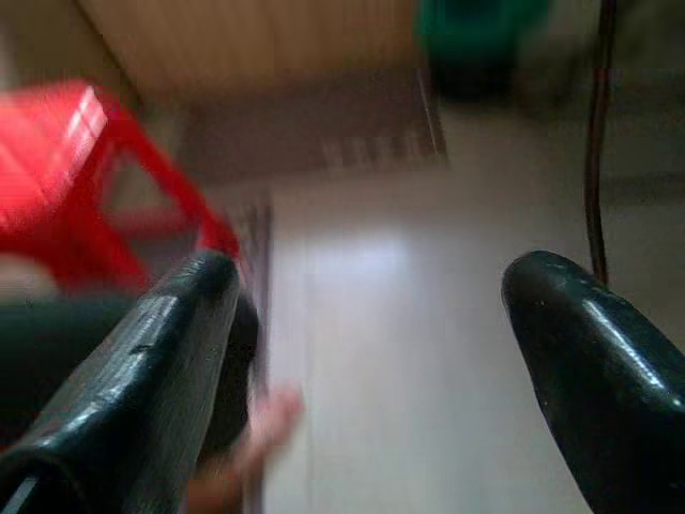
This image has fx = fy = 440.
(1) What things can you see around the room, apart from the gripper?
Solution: Red plastic stool, dark mats, green object, dark cord, pale floor, someone's bare skin
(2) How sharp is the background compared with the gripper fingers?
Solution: The background is much blurrier
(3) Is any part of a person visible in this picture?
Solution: Yes, at the lower left
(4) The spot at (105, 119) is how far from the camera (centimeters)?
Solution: roughly 59.7 cm
